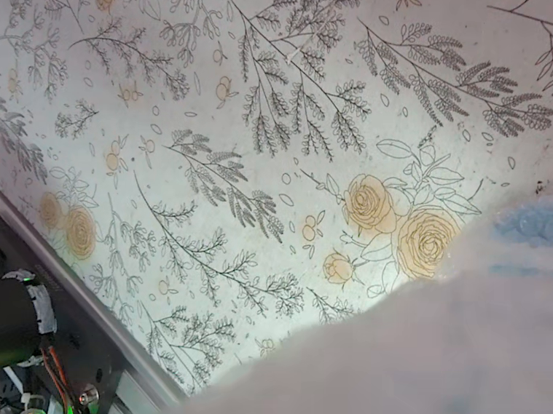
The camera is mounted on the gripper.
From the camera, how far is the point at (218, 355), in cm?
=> 33.7cm
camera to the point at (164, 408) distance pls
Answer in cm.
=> 37.3cm
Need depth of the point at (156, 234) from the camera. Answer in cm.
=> 37.0cm
